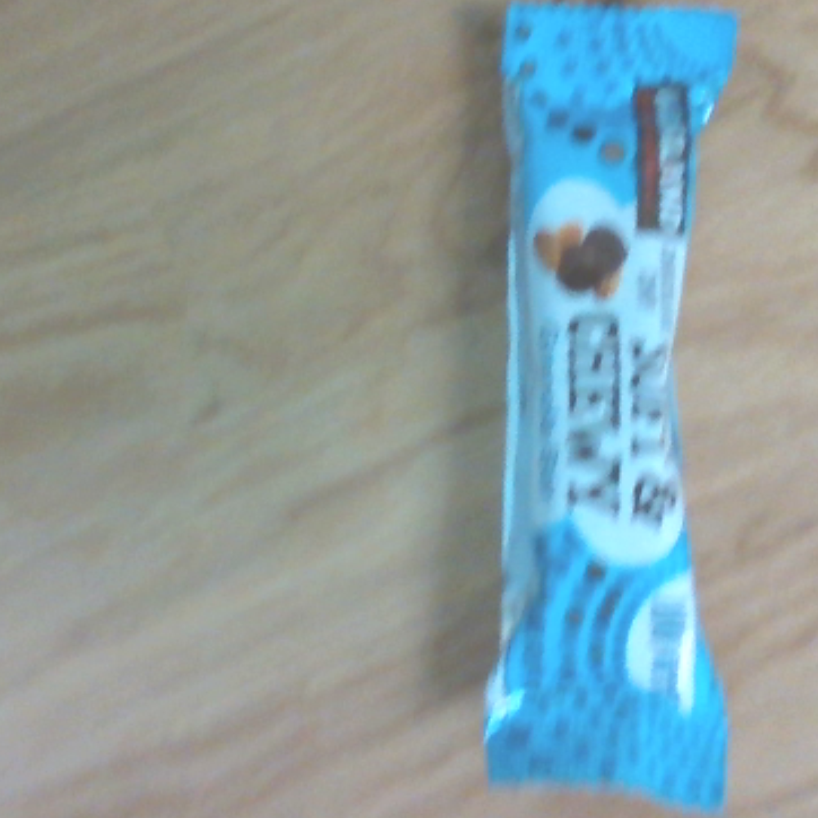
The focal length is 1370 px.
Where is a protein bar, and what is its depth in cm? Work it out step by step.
Position in the image: (615, 403)
Opposite edges: (604, 789), (625, 9)
Span in the image = sqrt((625 - 604)^2 + (789 - 9)^2) = 780 px
True span ≈ 14.4 cm
Depth = focal length * true span / span in the image = 1370 * 14.4 / 780 = 25.3 cm
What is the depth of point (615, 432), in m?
0.247
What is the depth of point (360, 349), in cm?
26.8
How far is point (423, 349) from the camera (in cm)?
26.7
